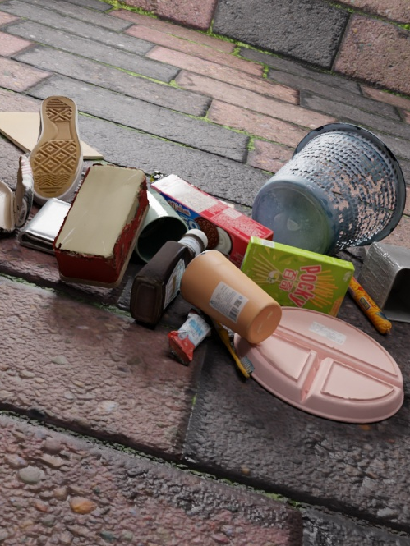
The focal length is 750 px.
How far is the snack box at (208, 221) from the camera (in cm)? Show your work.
Opposite edges: (164, 176), (270, 239)
Actual size ≈ 18.9 cm
Size in pixels = sqrt((270 - 164)^2 + (239 - 176)^2) = 123 px
Distance from the camera = focal length * actual size / size in pixels = 750 * 18.9 / 123 = 115.2 cm
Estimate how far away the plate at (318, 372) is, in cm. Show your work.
Opposite edges: (237, 334), (399, 408)
Actual size ≈ 23.0 cm
Size in pixels = sqrt((399 - 237)^2 + (408 - 334)^2) = 178 px
Distance from the camera = focal length * actual size / size in pixels = 750 * 23.0 / 178 = 96.9 cm
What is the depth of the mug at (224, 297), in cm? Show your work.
Opposite edges: (189, 264), (271, 335)
Actual size ≈ 13.6 cm
Size in pixels = sqrt((271 - 189)^2 + (335 - 264)^2) = 108 px
Distance from the camera = focal length * actual size / size in pixels = 750 * 13.6 / 108 = 94.4 cm
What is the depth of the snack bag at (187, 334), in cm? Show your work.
Opposite edges: (202, 314), (174, 356)
Actual size ≈ 6.2 cm
Size in pixels = sqrt((202 - 174)^2 + (356 - 314)^2) = 50 px
Distance from the camera = focal length * actual size / size in pixels = 750 * 6.2 / 50 = 93.0 cm
